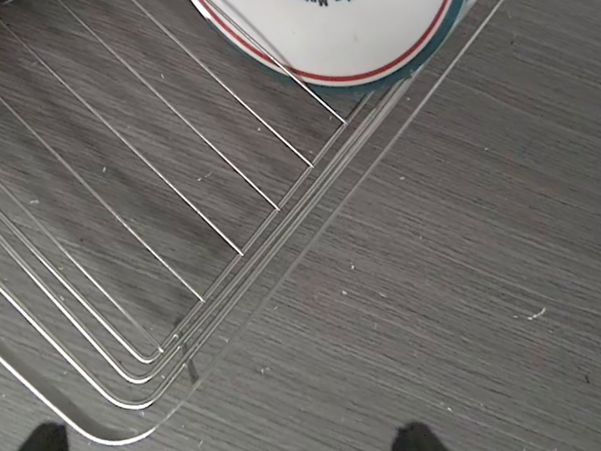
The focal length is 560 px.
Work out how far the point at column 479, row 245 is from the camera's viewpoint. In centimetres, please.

approx. 34.7 centimetres

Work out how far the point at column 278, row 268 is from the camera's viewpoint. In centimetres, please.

approx. 32.9 centimetres

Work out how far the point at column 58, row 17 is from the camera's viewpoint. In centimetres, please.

approx. 32.0 centimetres

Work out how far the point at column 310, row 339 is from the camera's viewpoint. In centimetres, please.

approx. 32.8 centimetres

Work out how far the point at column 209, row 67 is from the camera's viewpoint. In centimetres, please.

approx. 33.2 centimetres

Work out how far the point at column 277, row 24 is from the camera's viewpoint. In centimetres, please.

approx. 31.5 centimetres

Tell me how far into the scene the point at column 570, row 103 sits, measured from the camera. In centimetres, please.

approx. 36.6 centimetres

